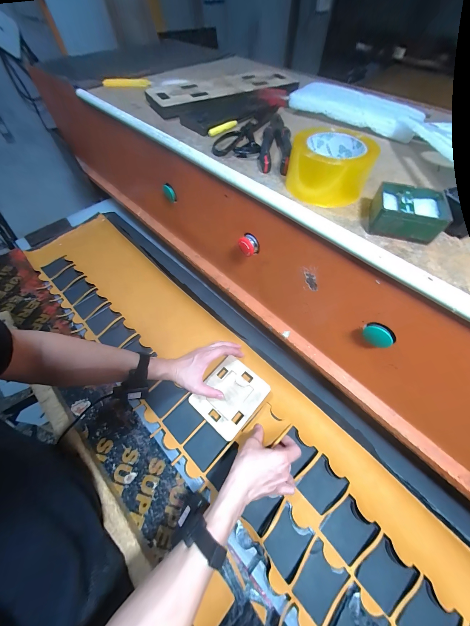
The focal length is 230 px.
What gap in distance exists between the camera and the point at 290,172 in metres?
0.339

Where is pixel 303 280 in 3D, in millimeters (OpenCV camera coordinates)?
(118, -56, 393)

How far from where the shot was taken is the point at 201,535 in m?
0.318

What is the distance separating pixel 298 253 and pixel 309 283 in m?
0.053

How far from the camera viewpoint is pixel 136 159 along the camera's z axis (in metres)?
0.623

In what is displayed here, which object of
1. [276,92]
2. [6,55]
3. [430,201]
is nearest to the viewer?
[430,201]

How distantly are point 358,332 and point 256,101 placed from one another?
570mm

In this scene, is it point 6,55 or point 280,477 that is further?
point 6,55

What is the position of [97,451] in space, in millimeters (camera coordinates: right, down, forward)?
(-298, 302, 496)

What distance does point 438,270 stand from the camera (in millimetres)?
264

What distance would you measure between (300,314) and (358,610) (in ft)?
1.594

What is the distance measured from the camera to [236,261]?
51.5 cm

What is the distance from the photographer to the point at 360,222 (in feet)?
1.010

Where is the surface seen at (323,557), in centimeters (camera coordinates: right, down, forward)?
(15.3, 42.3, 39.4)

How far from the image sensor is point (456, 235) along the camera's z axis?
11.24 inches

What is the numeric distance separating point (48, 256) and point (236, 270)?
659 mm

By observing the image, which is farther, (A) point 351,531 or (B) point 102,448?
(B) point 102,448

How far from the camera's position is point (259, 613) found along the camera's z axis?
367mm

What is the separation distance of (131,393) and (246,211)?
429mm

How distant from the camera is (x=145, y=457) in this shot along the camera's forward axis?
493mm

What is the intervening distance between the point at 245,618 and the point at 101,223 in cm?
106.2

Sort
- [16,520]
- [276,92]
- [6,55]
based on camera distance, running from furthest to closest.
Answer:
1. [6,55]
2. [276,92]
3. [16,520]
